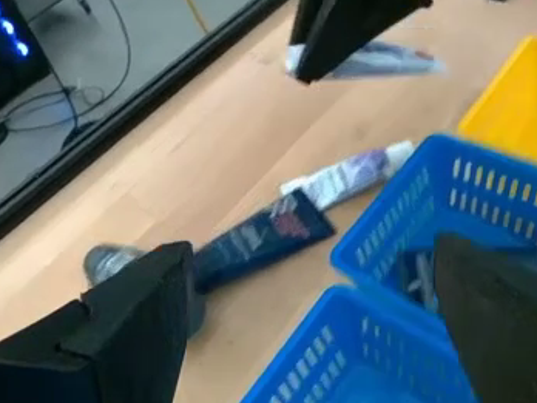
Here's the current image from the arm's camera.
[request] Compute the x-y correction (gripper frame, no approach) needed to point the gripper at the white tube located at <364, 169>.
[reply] right by 6.1 centimetres; down by 7.0 centimetres
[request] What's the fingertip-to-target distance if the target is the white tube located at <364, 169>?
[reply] 25.7 centimetres
